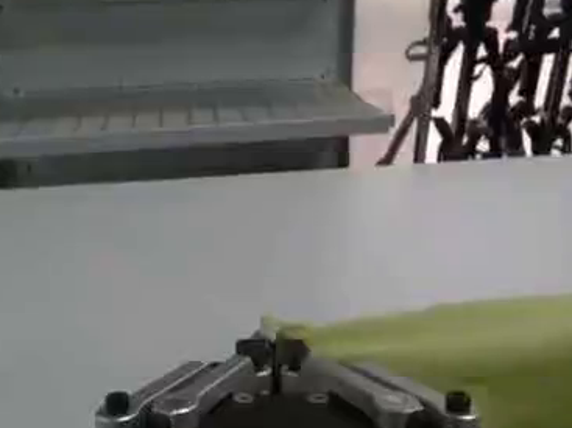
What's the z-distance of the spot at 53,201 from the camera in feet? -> 1.8
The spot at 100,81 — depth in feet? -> 4.2
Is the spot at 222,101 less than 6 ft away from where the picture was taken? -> Yep.
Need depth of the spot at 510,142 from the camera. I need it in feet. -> 4.4
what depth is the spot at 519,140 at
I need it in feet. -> 4.4
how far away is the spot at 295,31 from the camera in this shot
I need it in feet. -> 4.4
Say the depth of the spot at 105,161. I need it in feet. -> 4.3
